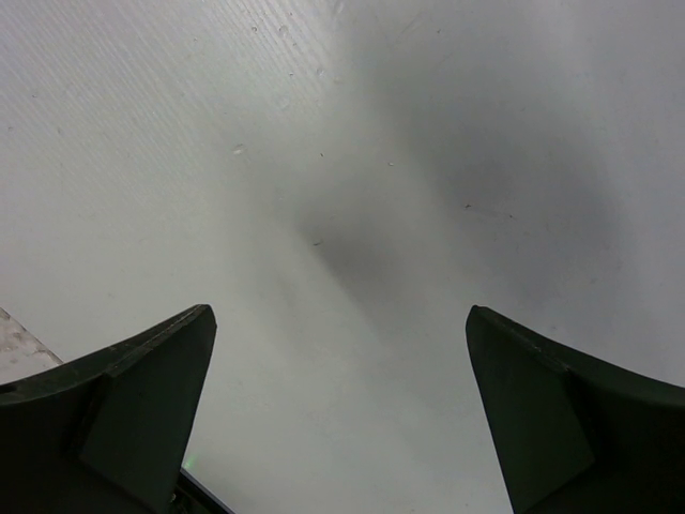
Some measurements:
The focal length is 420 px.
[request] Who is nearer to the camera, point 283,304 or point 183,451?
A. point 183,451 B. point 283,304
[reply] A
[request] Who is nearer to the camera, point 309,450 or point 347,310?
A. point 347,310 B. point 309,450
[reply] A
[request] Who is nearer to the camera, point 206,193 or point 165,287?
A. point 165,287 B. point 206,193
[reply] B
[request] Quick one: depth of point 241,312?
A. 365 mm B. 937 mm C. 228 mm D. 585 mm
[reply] C
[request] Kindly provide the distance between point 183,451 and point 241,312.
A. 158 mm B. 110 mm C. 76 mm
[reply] B
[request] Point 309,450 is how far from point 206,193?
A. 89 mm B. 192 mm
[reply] B
